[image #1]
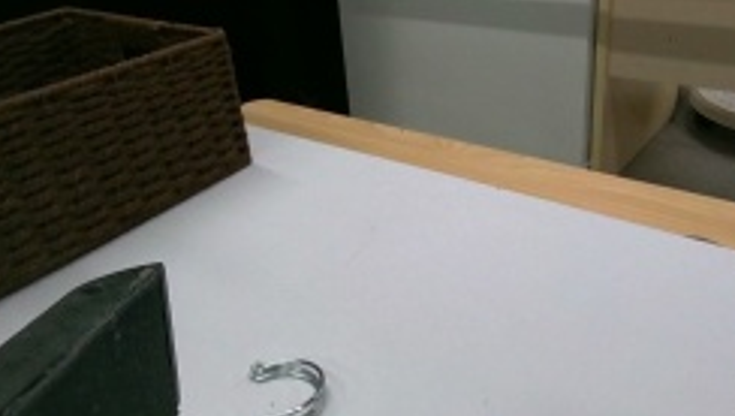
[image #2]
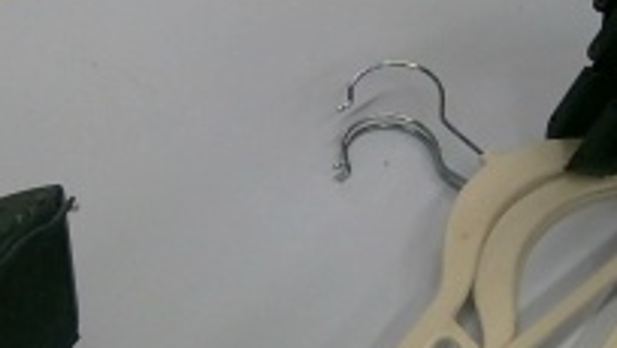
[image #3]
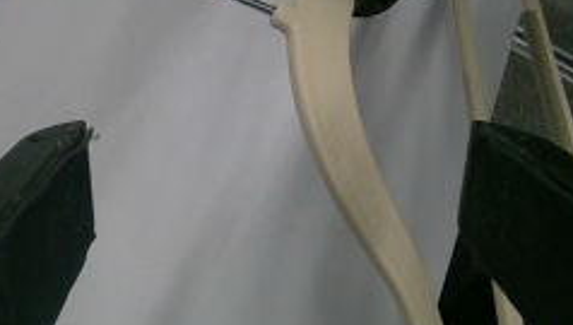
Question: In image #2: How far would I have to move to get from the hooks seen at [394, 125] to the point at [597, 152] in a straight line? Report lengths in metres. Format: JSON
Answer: {"value_m": 0.10}

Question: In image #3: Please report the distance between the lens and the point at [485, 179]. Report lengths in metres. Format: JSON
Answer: {"value_m": 0.09}

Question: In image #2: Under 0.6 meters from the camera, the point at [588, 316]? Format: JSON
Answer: {"value": true}

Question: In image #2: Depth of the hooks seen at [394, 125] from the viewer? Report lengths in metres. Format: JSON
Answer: {"value_m": 0.34}

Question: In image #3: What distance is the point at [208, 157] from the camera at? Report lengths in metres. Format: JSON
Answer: {"value_m": 0.24}

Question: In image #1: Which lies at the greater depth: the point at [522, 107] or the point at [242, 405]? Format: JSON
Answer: {"value": "point at [522, 107]"}

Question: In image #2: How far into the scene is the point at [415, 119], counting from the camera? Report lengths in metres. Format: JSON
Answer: {"value_m": 0.34}

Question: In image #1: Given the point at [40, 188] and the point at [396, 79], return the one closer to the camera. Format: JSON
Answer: {"value": "point at [40, 188]"}

